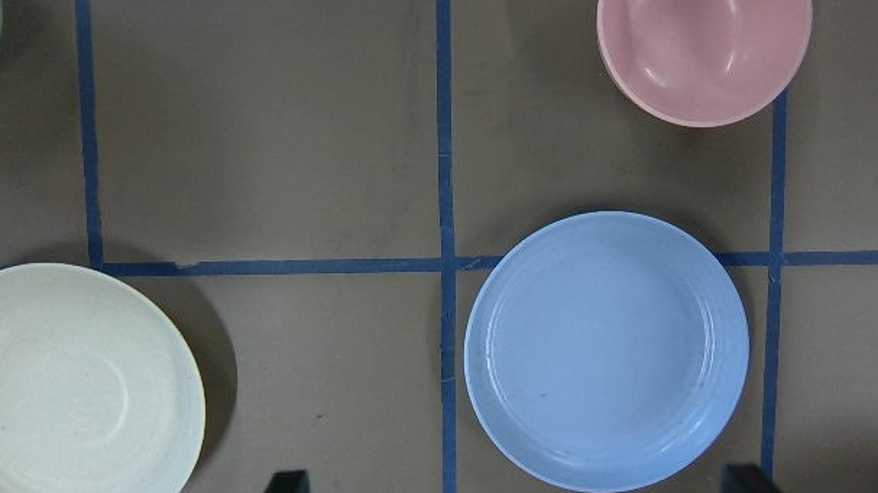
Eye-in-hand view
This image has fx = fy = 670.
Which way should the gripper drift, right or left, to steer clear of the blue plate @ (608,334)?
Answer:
Left
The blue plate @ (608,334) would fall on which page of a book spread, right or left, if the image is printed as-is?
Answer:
Right
